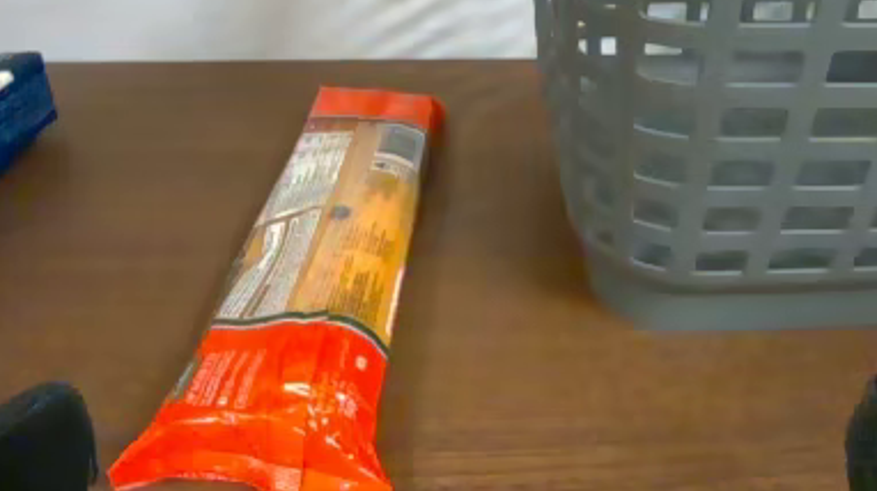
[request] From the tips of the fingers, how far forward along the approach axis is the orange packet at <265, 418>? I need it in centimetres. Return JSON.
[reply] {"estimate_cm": 12.5}
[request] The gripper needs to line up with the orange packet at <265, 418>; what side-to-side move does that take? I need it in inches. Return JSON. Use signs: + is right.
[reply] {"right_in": -3.1}
